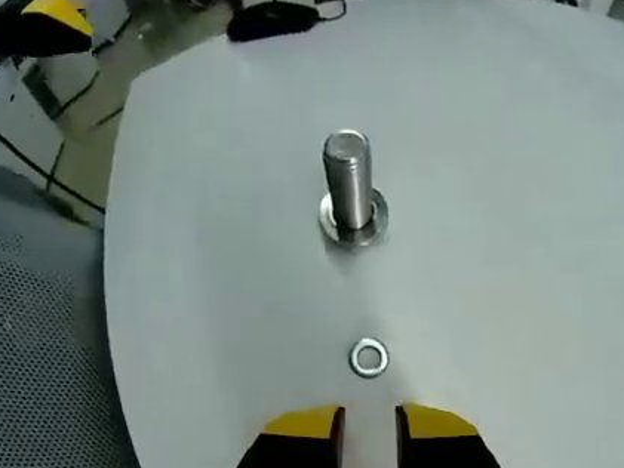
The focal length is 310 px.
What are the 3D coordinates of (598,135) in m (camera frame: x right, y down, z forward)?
(0.254, -0.102, 0.187)

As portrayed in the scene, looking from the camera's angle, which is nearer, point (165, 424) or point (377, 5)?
point (165, 424)

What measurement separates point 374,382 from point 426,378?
0.084 feet

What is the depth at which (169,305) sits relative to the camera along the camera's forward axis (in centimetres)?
17.6

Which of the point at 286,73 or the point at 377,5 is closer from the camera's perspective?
the point at 286,73

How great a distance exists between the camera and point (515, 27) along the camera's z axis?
11.50 inches

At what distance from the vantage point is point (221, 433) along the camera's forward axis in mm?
135

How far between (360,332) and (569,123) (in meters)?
0.257

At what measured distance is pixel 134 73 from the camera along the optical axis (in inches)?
82.10

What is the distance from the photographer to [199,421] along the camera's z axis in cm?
14.0

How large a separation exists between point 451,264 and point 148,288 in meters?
0.186

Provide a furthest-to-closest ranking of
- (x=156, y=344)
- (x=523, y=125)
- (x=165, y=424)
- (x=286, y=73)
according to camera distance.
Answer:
(x=286, y=73) > (x=523, y=125) > (x=156, y=344) > (x=165, y=424)

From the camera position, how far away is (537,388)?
0.116 meters

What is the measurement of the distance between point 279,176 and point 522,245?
6.26 inches

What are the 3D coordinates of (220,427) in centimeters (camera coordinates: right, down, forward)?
(-5.2, 9.9, 13.7)

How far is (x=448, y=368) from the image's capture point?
13.2 cm

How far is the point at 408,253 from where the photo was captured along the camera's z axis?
165 millimetres
